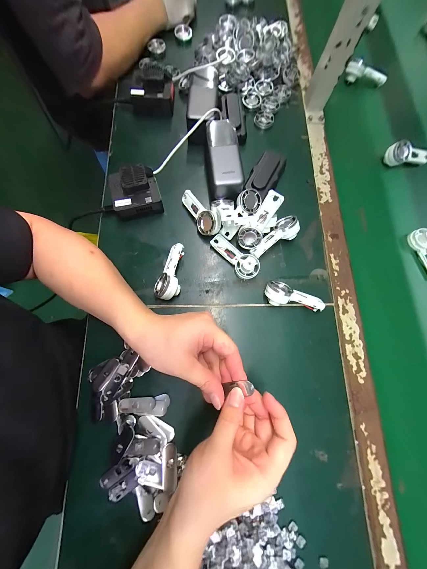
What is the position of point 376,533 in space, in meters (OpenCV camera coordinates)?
(0.213, 0.326, 0.252)

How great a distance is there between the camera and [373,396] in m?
0.292

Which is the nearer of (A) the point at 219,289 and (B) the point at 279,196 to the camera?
(B) the point at 279,196

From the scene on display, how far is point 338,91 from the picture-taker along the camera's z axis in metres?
0.469

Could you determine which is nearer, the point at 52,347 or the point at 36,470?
the point at 36,470

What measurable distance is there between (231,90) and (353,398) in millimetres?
614

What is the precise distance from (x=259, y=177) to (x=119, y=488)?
51.6 cm

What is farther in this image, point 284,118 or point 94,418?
point 284,118

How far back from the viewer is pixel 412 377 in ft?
1.211

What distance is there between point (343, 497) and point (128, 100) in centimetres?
75.8

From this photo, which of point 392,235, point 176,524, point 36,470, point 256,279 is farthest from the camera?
point 392,235

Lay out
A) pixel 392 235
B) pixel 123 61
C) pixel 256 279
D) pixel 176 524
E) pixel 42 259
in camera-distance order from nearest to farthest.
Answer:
pixel 176 524
pixel 42 259
pixel 256 279
pixel 392 235
pixel 123 61

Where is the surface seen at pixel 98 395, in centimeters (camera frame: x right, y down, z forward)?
(-16.5, 16.0, 27.8)

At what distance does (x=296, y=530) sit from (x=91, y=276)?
42.6 centimetres

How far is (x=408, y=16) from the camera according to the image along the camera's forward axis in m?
0.541

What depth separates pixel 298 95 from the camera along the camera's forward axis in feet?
1.395

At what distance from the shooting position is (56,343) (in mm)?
282

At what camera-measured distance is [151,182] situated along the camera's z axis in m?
0.329

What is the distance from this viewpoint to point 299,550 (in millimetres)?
247

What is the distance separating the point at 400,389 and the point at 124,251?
58.1 centimetres

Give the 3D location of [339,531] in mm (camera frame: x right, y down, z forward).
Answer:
(163, 322, 251)

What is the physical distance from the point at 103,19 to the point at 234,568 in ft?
3.084

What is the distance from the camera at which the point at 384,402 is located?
384 mm
